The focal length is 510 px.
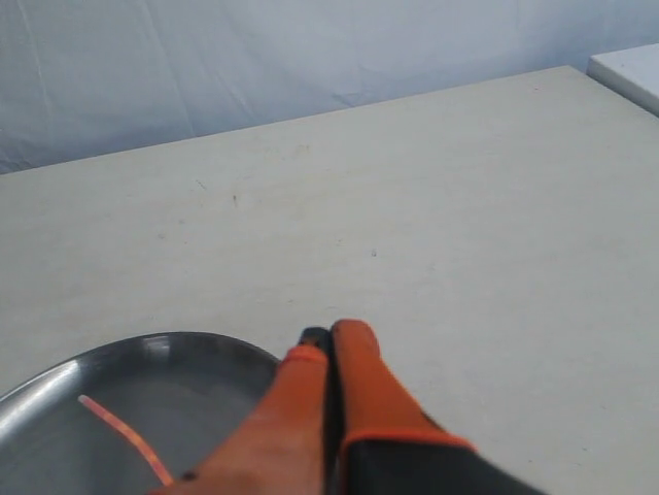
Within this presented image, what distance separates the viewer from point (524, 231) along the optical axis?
16.22 inches

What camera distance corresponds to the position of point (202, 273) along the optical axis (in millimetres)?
436

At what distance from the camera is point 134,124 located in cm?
69.4

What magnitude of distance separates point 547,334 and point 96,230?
43.0cm

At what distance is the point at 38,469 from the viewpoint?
30.6 cm

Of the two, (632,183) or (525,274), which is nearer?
(525,274)

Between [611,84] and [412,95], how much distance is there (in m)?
0.240

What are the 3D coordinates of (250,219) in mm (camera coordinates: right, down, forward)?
(-75, -7, 494)

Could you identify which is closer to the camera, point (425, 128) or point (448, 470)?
point (448, 470)

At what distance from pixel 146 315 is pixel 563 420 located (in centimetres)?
30.2

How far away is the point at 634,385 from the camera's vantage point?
29.1cm

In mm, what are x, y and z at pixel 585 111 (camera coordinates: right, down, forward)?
(279, -124, 555)

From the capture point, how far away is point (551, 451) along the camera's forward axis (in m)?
0.268

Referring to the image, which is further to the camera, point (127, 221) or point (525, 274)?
point (127, 221)

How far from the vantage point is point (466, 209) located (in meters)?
0.449

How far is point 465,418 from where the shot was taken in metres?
0.290

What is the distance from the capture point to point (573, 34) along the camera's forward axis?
0.678 meters

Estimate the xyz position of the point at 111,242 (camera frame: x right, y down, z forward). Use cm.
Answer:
(-21.2, 1.6, 50.0)

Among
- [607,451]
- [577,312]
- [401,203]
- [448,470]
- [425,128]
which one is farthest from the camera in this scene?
[425,128]

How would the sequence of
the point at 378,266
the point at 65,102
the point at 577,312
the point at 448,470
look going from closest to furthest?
the point at 448,470 < the point at 577,312 < the point at 378,266 < the point at 65,102

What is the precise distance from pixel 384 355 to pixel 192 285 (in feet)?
0.593

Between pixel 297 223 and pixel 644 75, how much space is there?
1.366 ft

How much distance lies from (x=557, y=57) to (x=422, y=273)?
0.469 metres
